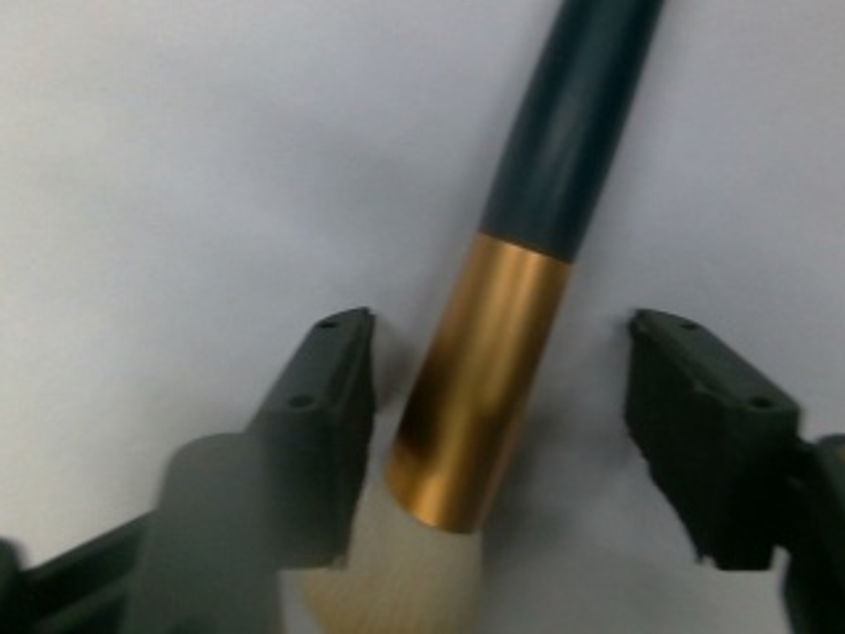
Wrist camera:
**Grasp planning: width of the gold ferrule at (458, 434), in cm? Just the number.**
1.7

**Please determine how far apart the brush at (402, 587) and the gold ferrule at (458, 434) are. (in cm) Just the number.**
2.7

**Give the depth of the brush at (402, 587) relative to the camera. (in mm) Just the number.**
92

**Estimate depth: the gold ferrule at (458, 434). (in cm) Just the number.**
9.1

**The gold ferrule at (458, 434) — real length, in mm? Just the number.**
47

